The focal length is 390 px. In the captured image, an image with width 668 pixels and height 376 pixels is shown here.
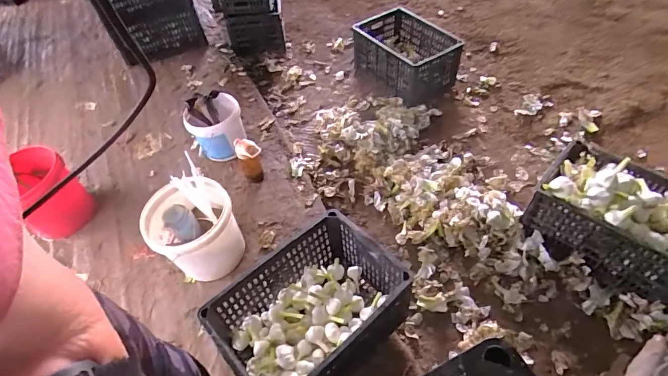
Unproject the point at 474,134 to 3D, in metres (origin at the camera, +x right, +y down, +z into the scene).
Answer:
(0.563, -0.214, 1.550)

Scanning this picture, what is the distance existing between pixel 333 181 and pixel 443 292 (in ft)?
1.843

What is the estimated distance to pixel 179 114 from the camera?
1609mm

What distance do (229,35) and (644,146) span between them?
1.819 metres

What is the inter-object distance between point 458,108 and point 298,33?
0.931 metres

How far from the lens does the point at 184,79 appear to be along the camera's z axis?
67.52 inches

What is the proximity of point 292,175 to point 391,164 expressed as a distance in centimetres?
36.9

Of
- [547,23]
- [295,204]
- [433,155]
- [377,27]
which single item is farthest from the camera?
[547,23]

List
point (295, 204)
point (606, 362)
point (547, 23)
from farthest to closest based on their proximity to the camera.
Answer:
1. point (547, 23)
2. point (295, 204)
3. point (606, 362)

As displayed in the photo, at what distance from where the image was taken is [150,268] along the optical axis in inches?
48.99

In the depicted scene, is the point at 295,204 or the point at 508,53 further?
the point at 508,53

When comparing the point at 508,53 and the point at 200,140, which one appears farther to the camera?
the point at 508,53

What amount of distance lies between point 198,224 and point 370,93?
935 mm

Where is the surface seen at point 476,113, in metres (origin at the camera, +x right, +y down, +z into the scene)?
(0.594, -0.309, 1.613)

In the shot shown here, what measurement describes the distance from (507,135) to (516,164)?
15.2cm

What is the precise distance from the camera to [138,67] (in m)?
1.737

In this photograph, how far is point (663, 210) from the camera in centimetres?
105.6

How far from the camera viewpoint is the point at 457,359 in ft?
1.210

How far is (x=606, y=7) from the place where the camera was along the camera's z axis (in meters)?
1.859

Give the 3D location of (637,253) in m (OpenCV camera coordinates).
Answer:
(0.805, 0.174, 1.028)

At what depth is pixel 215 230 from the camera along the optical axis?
104.3cm

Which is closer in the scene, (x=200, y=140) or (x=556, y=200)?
(x=556, y=200)

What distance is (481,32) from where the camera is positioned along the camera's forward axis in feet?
6.276
